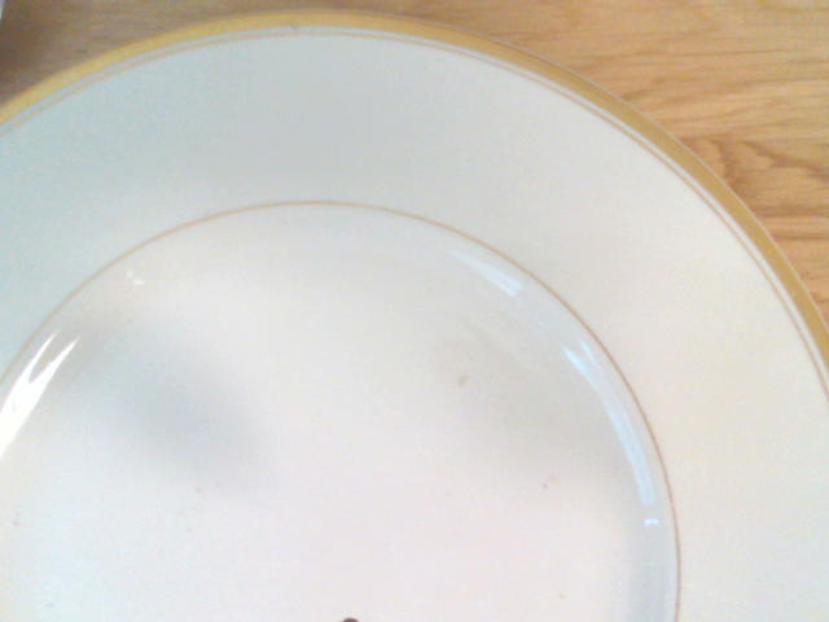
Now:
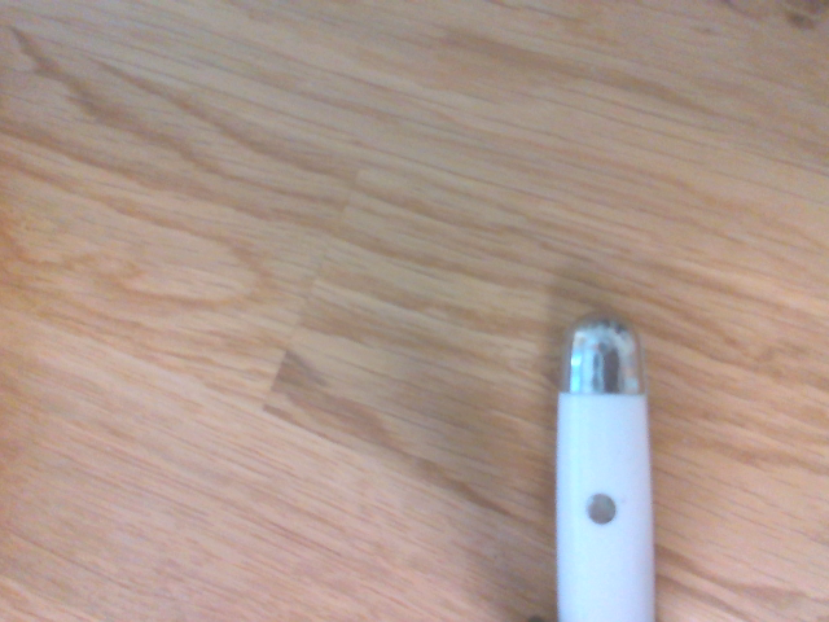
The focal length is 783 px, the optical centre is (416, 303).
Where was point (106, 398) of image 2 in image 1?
out of view
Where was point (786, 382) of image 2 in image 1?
out of view
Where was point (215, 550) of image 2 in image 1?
out of view
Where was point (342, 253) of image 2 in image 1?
out of view
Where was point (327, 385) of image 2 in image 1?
out of view
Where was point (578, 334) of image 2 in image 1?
out of view
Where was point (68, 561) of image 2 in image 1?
out of view
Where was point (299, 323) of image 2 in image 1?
out of view
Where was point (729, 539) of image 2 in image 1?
out of view
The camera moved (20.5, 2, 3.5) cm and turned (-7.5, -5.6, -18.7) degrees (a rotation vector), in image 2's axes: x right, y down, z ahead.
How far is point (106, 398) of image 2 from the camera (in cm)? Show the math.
In image 1: out of view, so can't triangulate
Estimated depth ≈ 16.1 cm
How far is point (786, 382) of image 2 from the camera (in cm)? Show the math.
In image 1: out of view, so can't triangulate
Estimated depth ≈ 14.8 cm
